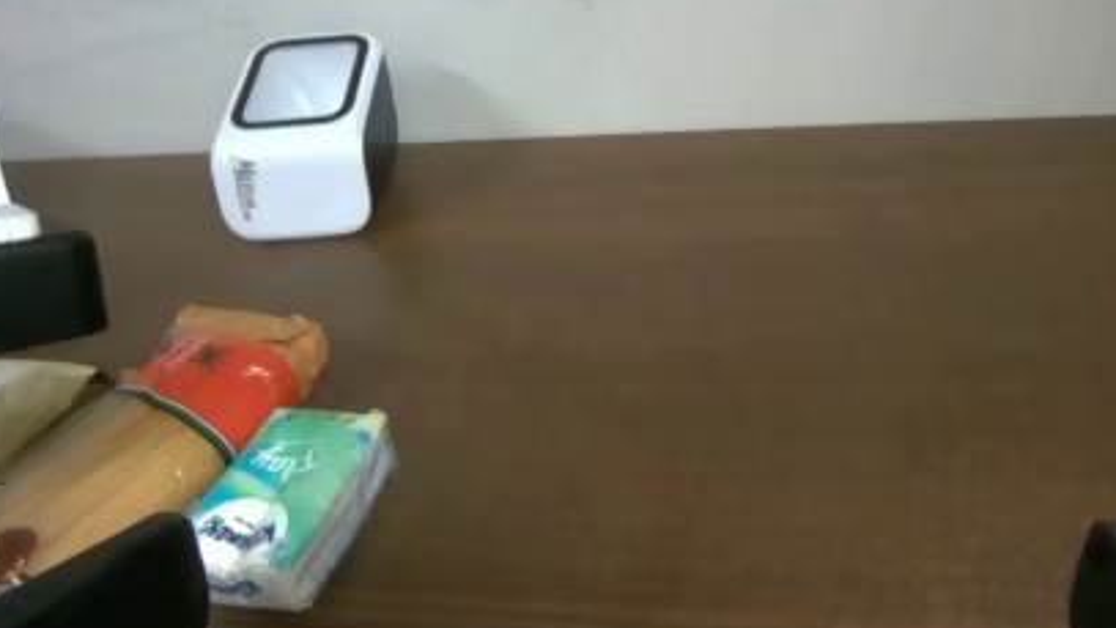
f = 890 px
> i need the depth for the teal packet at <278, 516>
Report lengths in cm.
29.9 cm
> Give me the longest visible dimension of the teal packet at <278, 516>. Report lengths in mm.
75 mm
